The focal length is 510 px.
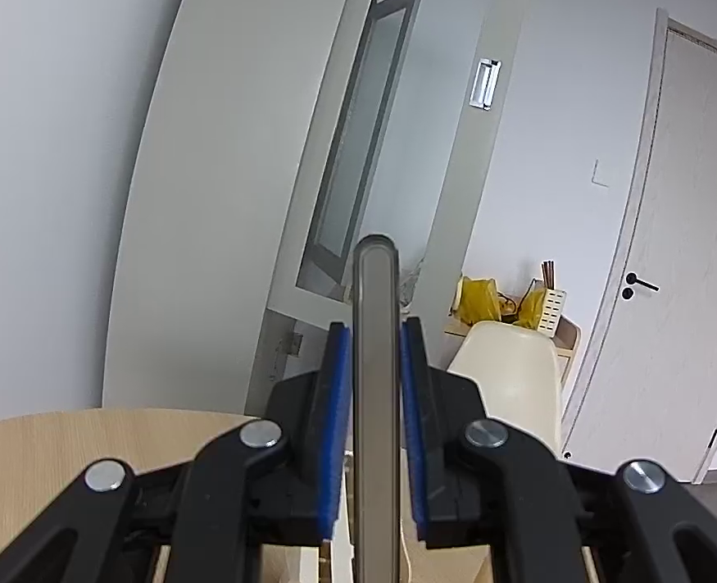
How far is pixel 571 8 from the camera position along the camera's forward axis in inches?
73.50

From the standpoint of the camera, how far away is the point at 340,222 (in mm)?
1112

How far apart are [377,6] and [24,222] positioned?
0.902m

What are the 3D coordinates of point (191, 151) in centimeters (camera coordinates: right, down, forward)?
(-39.2, -31.5, 109.2)

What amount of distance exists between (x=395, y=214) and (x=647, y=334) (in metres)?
1.727

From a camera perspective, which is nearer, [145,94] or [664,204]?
[145,94]

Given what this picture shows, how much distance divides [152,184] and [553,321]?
140.2 centimetres

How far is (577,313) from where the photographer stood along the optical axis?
2.111 metres

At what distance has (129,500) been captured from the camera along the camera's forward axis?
73 millimetres

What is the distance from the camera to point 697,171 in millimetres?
1978

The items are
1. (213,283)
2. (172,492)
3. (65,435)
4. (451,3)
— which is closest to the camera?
(172,492)

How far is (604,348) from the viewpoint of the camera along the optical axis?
2.144 m

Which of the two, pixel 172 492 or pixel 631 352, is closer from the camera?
pixel 172 492

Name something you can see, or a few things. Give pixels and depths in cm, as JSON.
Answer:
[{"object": "translucent grey spoon", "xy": [377, 448], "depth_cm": 10.5}, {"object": "cream chair", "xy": [512, 374], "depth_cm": 132.1}]

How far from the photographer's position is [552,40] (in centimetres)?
189.9

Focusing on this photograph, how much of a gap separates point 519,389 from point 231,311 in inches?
30.57

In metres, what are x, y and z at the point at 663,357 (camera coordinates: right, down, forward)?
(1.487, 0.371, 2.148)

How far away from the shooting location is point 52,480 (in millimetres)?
425
